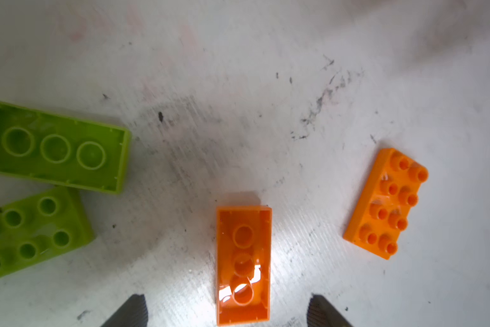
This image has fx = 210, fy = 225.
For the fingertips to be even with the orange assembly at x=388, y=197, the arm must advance 6 cm.
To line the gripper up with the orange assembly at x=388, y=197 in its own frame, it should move 10 cm right and 2 cm up.
